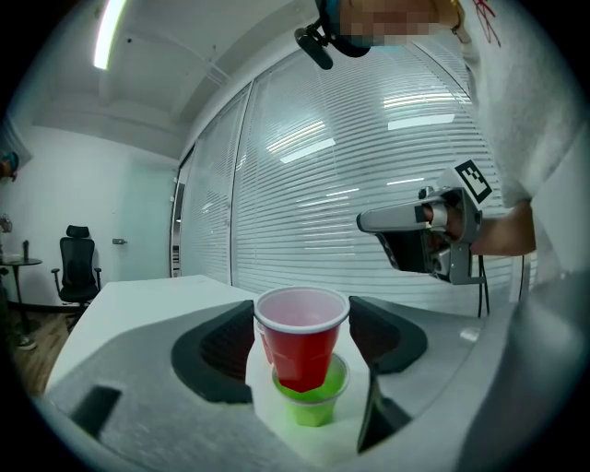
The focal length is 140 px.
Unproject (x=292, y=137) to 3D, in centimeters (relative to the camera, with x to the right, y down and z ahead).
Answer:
(-3.8, -39.8, 51.5)

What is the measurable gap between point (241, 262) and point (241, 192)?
0.343 metres

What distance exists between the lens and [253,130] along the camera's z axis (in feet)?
2.081

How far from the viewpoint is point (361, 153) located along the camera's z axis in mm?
389

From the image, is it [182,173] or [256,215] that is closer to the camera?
[256,215]

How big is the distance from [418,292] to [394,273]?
3.64 inches

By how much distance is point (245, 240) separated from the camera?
0.615 meters

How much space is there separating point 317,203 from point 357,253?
20.5 centimetres

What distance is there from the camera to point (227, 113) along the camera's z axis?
0.816 metres

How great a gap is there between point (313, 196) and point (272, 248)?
0.836 ft

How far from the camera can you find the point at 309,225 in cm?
47.1

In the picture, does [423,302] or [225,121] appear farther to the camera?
[225,121]

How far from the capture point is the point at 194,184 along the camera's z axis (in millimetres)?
963

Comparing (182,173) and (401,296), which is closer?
(401,296)

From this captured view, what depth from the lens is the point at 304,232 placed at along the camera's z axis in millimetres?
477

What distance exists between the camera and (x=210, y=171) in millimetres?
821

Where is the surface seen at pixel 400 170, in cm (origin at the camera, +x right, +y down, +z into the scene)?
(28.7, -18.3, 33.5)
